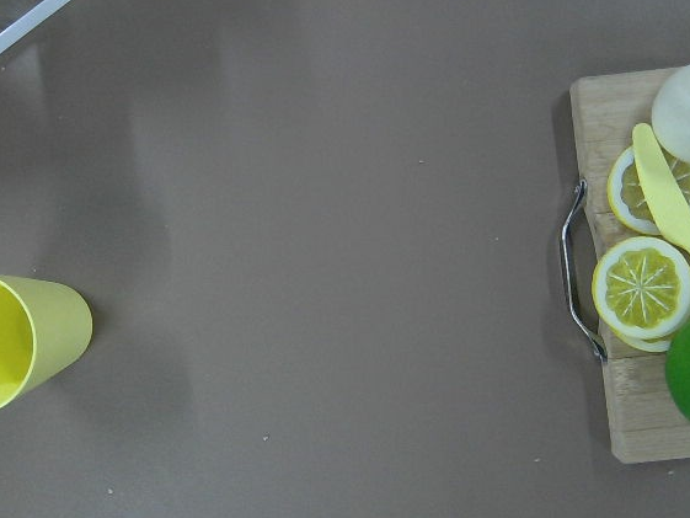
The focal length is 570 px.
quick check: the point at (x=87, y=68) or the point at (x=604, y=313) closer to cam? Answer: point at (x=604, y=313)
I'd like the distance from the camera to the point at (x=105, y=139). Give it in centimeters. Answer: 38.3
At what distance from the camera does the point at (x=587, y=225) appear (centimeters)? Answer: 36.5
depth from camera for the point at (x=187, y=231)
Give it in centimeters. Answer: 38.0
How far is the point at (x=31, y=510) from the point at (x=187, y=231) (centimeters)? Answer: 21.4
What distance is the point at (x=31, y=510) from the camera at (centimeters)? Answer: 38.6
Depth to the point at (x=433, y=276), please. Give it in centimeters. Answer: 37.1
